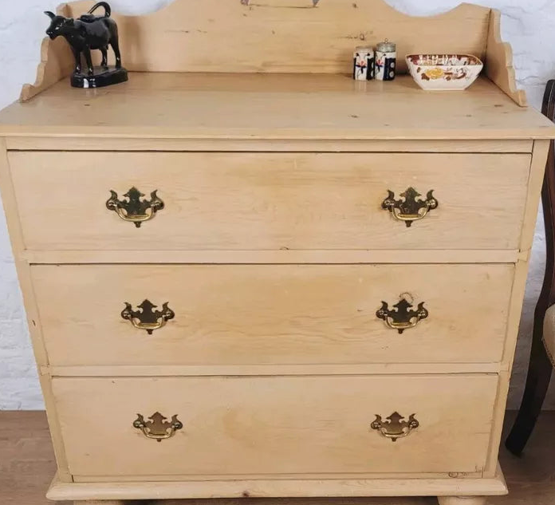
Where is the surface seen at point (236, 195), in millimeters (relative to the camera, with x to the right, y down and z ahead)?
(-79, -111, 1343)

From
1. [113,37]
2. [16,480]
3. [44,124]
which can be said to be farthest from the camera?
[16,480]

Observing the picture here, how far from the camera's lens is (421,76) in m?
1.57

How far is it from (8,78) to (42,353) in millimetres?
755

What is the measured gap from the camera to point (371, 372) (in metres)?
1.51

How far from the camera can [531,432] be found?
193cm

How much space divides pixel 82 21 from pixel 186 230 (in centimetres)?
55

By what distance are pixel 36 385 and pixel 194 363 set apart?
899 millimetres

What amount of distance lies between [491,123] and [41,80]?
966 millimetres

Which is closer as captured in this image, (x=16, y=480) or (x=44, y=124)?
(x=44, y=124)

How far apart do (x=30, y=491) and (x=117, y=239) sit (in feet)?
3.02

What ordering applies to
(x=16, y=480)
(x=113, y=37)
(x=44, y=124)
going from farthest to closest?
(x=16, y=480), (x=113, y=37), (x=44, y=124)

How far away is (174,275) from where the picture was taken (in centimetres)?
142

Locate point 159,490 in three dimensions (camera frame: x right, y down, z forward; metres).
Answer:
(-0.28, 0.57, 1.64)

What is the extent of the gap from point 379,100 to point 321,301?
0.45 meters

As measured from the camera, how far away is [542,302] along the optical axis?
1755 millimetres

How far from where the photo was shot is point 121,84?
163 centimetres

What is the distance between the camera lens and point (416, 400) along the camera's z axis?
1535 millimetres

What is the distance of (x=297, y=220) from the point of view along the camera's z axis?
1.36m

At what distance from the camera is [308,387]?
153cm

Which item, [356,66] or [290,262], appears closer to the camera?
[290,262]

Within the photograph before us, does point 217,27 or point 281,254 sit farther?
point 217,27

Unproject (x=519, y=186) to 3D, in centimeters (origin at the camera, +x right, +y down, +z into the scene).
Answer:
(47, -13, 133)
